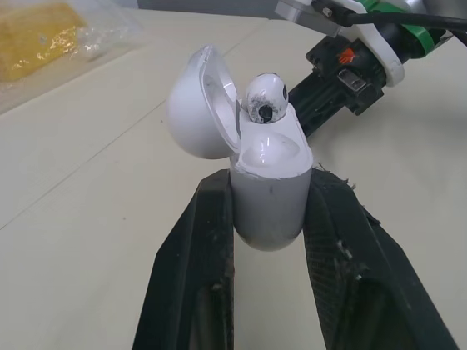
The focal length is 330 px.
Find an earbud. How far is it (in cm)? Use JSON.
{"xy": [266, 99], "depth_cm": 8.5}
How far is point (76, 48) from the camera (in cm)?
49.2
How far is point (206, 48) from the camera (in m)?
0.085
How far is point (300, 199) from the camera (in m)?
0.079
